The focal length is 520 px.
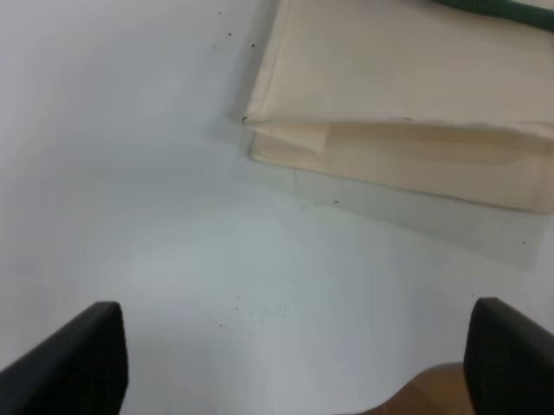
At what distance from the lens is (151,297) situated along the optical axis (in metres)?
0.367

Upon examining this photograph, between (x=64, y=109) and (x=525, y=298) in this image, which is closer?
(x=525, y=298)

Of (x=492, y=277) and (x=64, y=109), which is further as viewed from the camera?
(x=64, y=109)

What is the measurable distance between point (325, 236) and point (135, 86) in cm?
21.2

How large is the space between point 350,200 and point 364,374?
0.125 meters

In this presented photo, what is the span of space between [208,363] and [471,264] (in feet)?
0.627

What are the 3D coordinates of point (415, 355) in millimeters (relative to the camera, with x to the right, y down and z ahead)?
(89, 97, 341)

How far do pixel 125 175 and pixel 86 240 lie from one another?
0.192 feet

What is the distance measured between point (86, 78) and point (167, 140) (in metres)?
0.102

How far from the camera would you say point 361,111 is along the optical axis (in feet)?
1.232

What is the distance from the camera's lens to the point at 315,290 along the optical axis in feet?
1.193

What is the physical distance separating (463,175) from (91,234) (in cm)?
28.1

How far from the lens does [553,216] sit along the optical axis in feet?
1.247

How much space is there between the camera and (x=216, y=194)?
40.2 centimetres

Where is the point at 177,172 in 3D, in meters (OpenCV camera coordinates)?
(-0.078, -0.025, 0.412)

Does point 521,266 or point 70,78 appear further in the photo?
point 70,78

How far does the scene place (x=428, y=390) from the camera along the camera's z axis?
0.330 meters

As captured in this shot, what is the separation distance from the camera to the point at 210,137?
0.426 metres

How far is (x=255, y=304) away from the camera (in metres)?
0.361

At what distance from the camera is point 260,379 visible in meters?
0.339

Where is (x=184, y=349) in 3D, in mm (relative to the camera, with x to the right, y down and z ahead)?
(-61, 96, 350)
